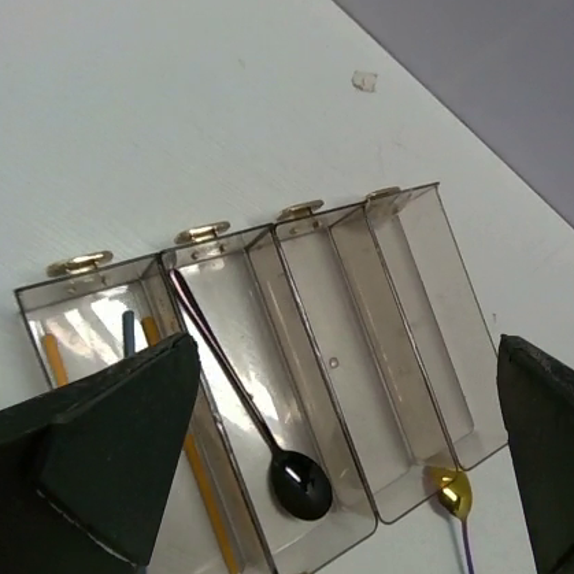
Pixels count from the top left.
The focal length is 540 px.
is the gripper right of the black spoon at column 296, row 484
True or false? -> True
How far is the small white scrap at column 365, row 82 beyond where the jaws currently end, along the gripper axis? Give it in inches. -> 15.9 in
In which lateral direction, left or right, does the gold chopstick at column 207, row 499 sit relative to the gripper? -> Left
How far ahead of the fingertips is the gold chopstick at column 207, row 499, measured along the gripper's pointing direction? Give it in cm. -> 3.9 cm
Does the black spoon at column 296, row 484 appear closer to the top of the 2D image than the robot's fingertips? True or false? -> False
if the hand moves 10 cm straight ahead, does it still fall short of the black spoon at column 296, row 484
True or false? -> False
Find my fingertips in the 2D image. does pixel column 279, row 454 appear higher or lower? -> Lower
